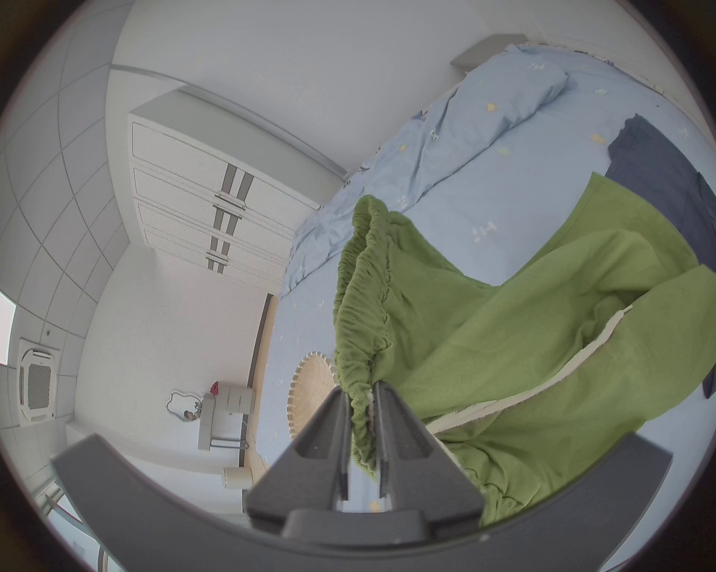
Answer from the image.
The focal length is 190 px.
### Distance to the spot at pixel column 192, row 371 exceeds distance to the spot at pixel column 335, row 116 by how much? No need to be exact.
About 991 millimetres further away.

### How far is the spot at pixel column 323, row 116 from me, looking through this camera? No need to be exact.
It's roughly 1078 millimetres from the lens.

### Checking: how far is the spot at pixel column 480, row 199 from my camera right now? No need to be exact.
Around 350 millimetres.

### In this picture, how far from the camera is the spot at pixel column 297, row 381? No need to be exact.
555 millimetres from the camera.

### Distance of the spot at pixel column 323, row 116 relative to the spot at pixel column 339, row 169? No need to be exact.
About 442 millimetres apart.

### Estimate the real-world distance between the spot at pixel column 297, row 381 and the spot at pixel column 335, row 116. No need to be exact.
1580 millimetres or so.

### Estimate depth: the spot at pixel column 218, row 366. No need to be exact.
It's 2295 millimetres away.

